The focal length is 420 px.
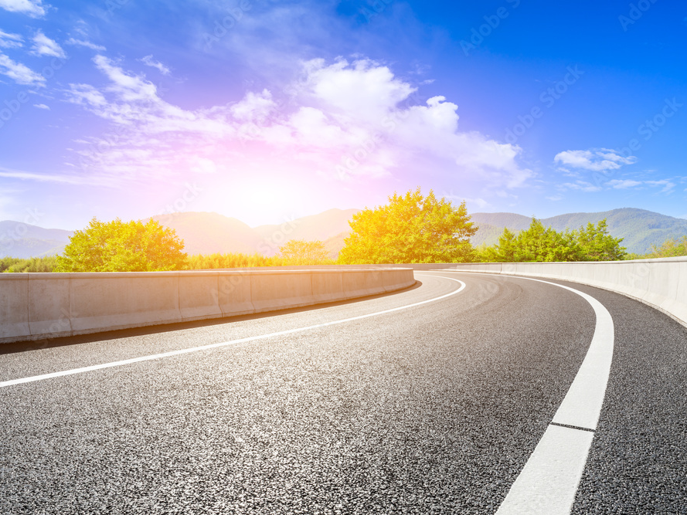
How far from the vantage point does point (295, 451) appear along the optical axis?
8.41 ft

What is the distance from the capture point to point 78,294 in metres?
7.01

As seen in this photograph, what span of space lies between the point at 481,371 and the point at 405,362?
830 mm

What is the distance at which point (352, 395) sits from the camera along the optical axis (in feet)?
12.1

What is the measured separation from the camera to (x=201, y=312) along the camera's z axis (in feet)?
28.5

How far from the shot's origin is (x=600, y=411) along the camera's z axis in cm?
330

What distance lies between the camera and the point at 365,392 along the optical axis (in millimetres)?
3772

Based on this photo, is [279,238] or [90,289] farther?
[279,238]

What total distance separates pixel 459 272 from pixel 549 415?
35.9m

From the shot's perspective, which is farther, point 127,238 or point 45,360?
point 127,238

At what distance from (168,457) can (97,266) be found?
80.0 metres

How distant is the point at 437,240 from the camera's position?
67.2m

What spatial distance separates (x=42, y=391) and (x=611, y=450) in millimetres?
4466

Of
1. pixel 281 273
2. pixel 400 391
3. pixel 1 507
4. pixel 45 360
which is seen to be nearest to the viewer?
pixel 1 507

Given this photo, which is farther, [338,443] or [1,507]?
[338,443]

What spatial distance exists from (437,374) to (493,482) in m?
2.16

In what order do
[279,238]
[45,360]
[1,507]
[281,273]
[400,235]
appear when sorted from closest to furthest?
[1,507] → [45,360] → [281,273] → [279,238] → [400,235]

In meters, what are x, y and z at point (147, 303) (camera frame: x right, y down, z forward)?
(-3.75, 0.88, 7.98)

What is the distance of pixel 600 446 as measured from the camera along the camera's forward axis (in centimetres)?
267

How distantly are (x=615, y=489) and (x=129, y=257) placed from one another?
77.8 m

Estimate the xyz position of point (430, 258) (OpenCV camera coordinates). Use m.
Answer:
(13.37, 0.15, 65.71)

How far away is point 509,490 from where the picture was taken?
2.13 metres

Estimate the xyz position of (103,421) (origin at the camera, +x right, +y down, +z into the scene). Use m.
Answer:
(-1.75, 1.19, 3.01)
